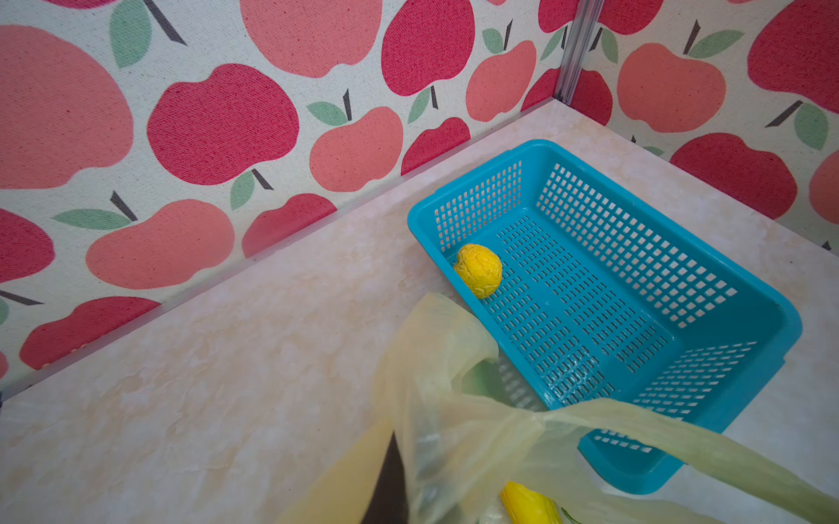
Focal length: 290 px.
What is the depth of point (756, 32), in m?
0.435
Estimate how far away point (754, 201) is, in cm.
52.3
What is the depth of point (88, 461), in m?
0.368
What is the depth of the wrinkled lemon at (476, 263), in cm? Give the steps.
Real span ≈ 7.0 cm
Edges: (462, 246), (497, 288)
Apparent span = √((497 − 462)² + (288 − 246)²) = 55 px
Depth = focal length × real span / apparent span = 290 × 7.0 / 55 = 36.9 cm
